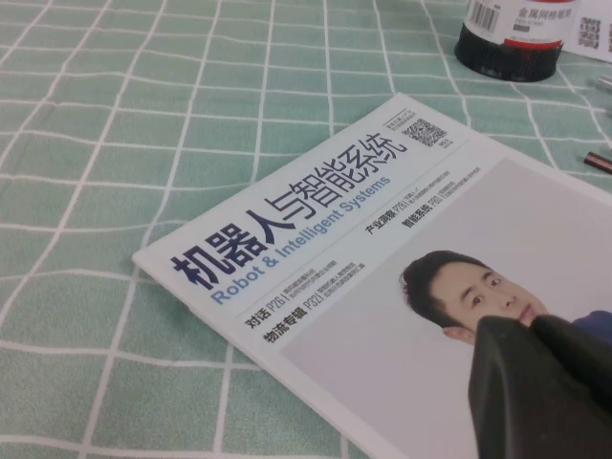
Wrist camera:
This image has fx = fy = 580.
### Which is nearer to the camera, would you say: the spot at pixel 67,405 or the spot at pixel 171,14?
spot at pixel 67,405

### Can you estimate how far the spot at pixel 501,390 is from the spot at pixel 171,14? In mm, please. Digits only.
501

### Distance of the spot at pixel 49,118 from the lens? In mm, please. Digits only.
378

